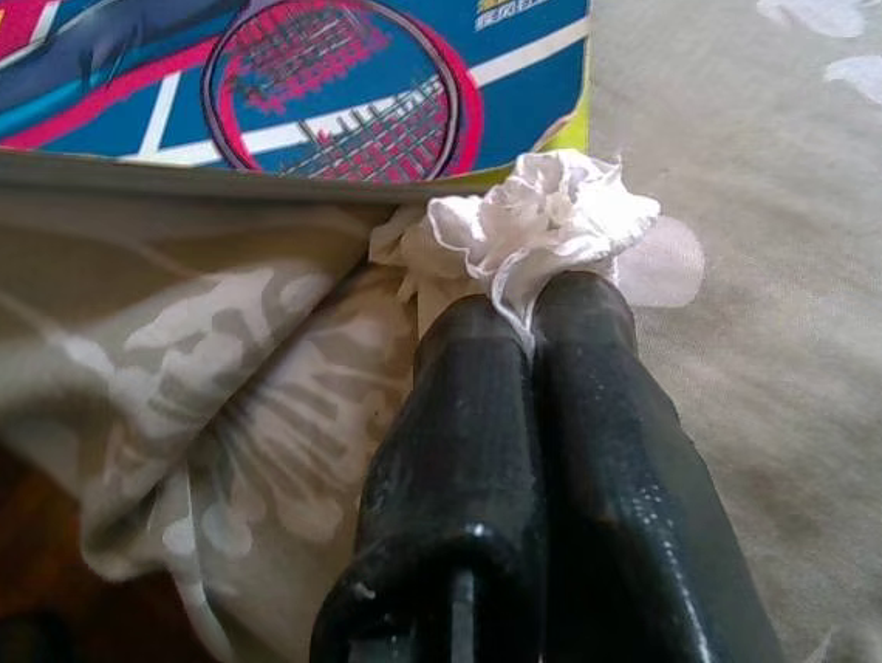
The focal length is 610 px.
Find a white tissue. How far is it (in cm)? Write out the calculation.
Position in the image: (562, 214)
Opposite edges: (418, 318), (605, 163)
Apparent size = sqrt((605 - 418)^2 + (318 - 163)^2) = 243 px
True size: about 4.1 cm
Depth = focal length * true size / apparent size = 610 * 4.1 / 243 = 10.3 cm
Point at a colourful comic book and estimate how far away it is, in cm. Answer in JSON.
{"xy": [352, 51], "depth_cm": 10.9}
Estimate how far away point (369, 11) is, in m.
0.113
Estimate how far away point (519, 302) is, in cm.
9.2
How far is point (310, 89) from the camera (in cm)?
10.7
